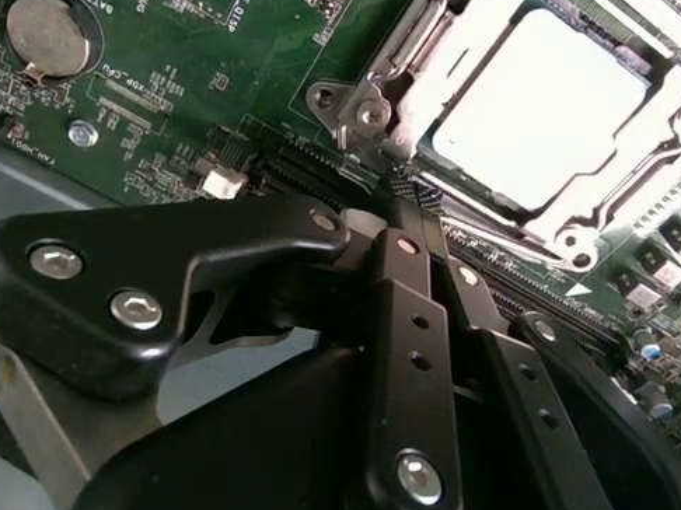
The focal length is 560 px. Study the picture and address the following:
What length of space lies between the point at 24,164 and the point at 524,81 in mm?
140

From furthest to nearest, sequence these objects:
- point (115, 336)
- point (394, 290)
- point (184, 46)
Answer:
point (184, 46)
point (394, 290)
point (115, 336)

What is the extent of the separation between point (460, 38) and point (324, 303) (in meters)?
0.071

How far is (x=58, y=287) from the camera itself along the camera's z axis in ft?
0.230

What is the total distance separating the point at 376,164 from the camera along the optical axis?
15.6 cm

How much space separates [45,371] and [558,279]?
15.1 cm

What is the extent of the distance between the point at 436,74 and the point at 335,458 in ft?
0.324

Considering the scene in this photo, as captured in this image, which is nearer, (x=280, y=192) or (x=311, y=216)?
(x=311, y=216)

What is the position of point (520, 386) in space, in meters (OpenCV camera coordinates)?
(0.028, 0.021, 0.086)

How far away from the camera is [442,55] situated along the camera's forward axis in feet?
0.436

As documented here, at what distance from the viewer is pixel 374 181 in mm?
160

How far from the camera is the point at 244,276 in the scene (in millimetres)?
101

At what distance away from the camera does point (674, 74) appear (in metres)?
0.131

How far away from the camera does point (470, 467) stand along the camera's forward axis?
7.7cm

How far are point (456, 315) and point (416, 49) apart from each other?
66mm

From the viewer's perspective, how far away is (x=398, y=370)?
0.078m

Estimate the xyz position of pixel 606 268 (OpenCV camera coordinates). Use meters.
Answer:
(0.084, 0.004, 0.173)

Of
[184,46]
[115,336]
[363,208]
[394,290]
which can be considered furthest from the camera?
[363,208]

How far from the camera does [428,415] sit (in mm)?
72

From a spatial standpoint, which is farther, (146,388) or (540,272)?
(540,272)

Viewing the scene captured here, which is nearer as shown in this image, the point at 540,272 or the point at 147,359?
the point at 147,359

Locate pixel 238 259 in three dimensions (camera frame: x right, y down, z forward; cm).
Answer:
(-1.7, 0.1, 9.5)

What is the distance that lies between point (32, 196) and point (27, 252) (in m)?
0.098
